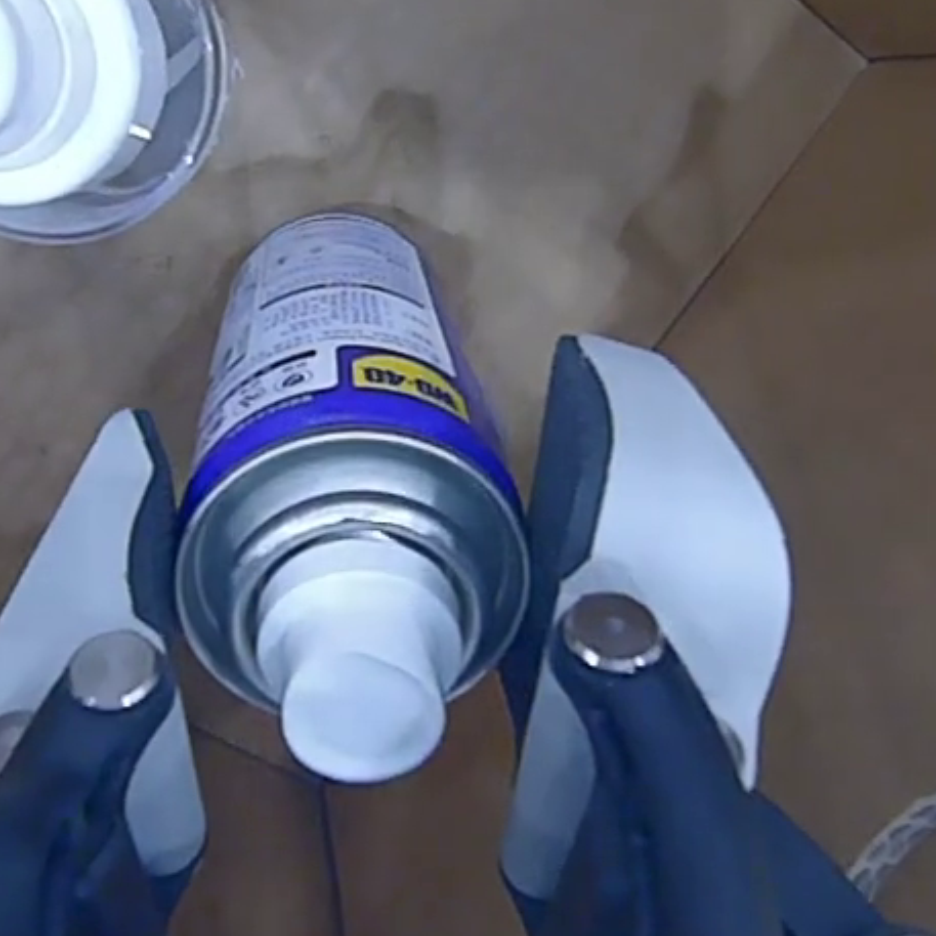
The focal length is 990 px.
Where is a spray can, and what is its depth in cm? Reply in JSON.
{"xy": [353, 558], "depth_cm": 9.7}
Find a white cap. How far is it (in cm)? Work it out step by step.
Location: (363, 648)
Endpoints: (360, 539), (360, 781)
Size in pixels = 781 - 539 = 242 px
True size ≈ 2.2 cm
Distance = focal length × true size / size in pixels = 990 × 2.2 / 242 = 9.0 cm
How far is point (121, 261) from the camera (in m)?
0.218
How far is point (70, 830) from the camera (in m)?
0.073
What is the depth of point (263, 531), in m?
0.102
